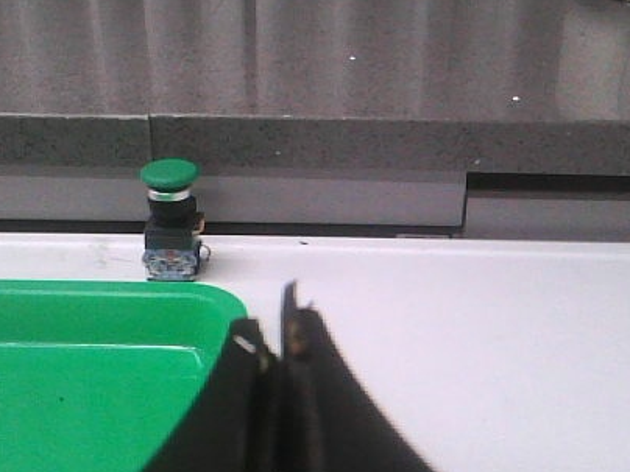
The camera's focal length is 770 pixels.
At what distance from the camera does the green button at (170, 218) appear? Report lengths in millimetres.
Roughly 490 millimetres from the viewpoint.
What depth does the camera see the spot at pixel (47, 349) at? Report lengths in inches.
17.1 inches.
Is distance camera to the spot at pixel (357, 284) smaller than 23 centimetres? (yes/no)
no
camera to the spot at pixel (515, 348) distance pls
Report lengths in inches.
I'd estimate 18.0 inches.
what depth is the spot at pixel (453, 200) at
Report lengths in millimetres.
573 millimetres, roughly.
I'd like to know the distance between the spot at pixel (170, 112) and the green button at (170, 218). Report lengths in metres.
Approximately 0.084 metres.
